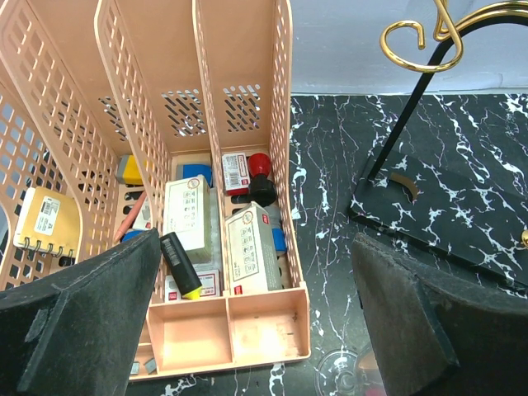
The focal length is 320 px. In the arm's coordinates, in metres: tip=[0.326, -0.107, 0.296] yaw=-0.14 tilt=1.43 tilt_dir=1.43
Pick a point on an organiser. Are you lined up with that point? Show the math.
Organiser: at (173, 82)
Where the gripper would land if it went straight down: (252, 340)
Gap right in the image ≈ -0.103 m
Gap up in the image ≈ 0.272 m
Image right, in the arm's axes = (cos(yaw), sin(yaw)) = (cos(-0.14), sin(-0.14)) = (0.990, -0.140)
Image up, in the arm's axes = (-sin(yaw), cos(yaw)) = (0.140, 0.990)
Move = gap right × image right + gap up × image up = -0.103 × (0.990, -0.140) + 0.272 × (0.140, 0.990) = (-0.064, 0.284) m
Goal = tip + move = (0.326, -0.107) + (-0.064, 0.284) = (0.262, 0.177) m
Distance to move = √((-0.064)² + 0.284²) = 0.291 m
Lined up (within 0.02 m)? 0.291 ≥ 0.02, so no
